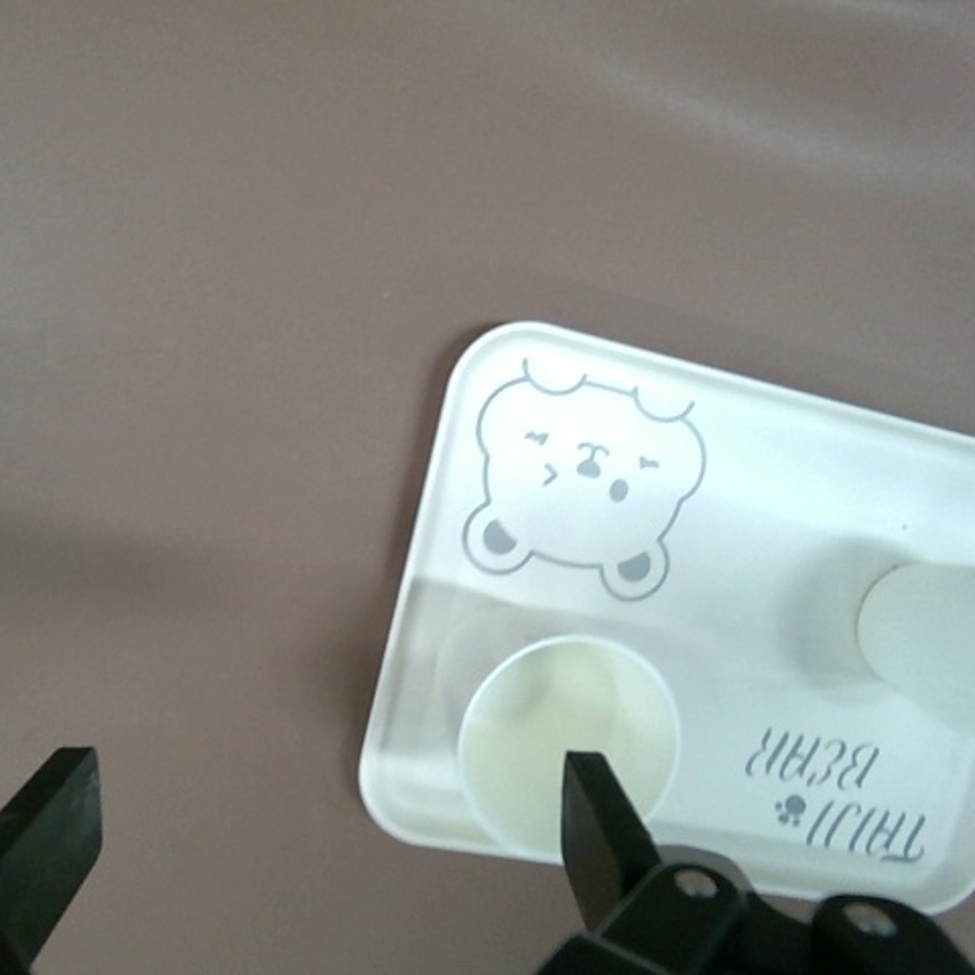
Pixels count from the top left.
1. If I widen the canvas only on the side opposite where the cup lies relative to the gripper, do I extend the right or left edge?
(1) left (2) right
1
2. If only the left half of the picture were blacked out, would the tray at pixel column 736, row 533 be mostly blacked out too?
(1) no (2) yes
1
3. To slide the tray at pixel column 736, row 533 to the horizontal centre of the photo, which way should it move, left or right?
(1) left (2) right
1
